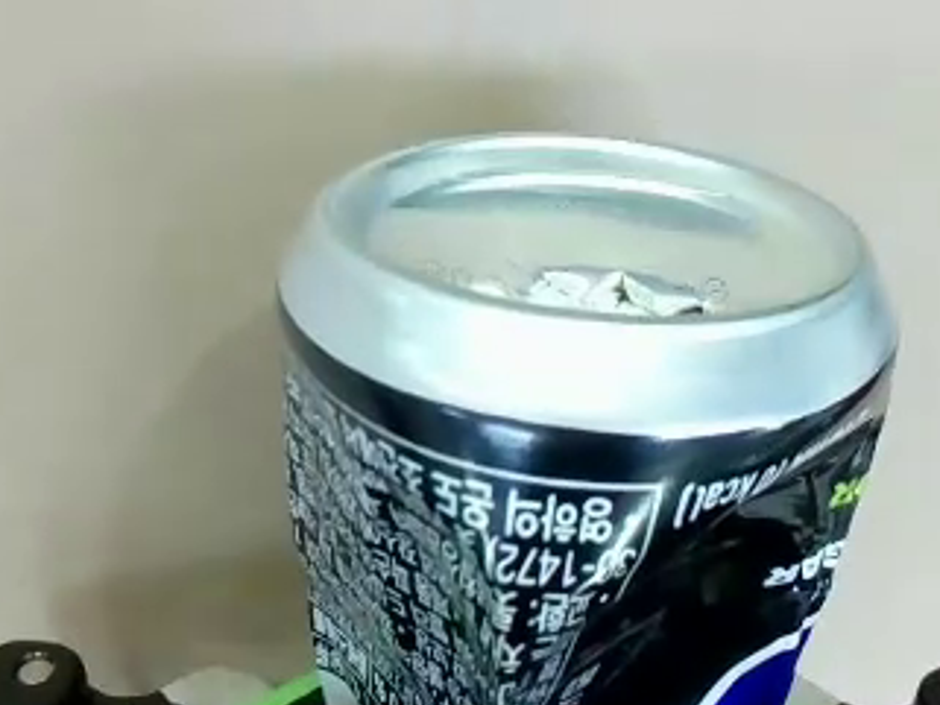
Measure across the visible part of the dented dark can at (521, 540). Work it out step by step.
Actual span ~ 5.1 cm
Edges: (303, 551), (847, 526)
Span in pixels = sqrt((847 - 303)**2 + (551 - 526)**2) = 545 px
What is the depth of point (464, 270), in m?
0.093
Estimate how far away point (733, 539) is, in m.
0.085
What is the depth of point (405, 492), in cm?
8.5
